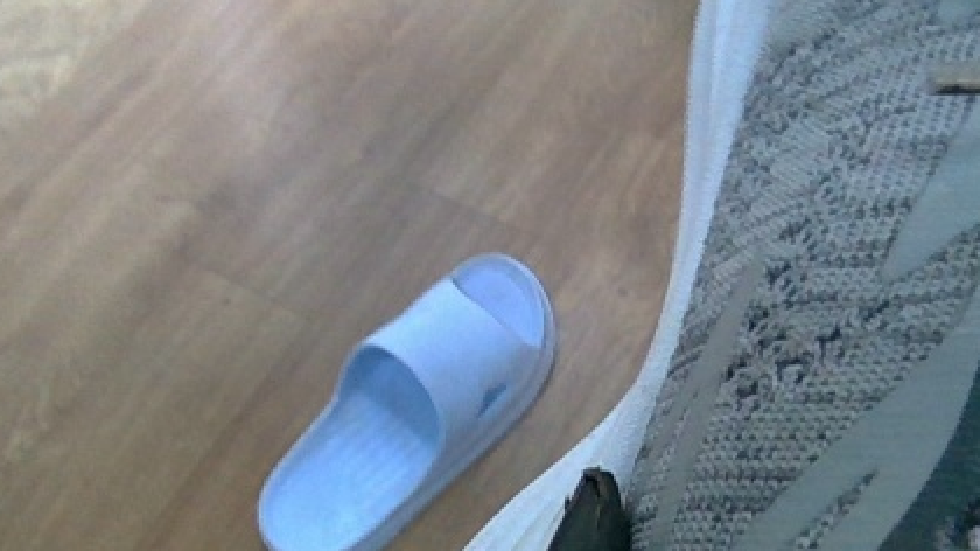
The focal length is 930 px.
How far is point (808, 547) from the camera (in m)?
0.071
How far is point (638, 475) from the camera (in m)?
0.091
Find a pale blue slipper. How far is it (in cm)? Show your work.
Location: (409, 412)
Endpoints: (267, 543), (542, 287)
Apparent size = √((542 − 267)² + (543 − 287)²) = 376 px
Actual size ≈ 23.4 cm
Distance from the camera = focal length × actual size / apparent size = 930 × 23.4 / 376 = 57.9 cm
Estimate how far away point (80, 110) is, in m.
0.764
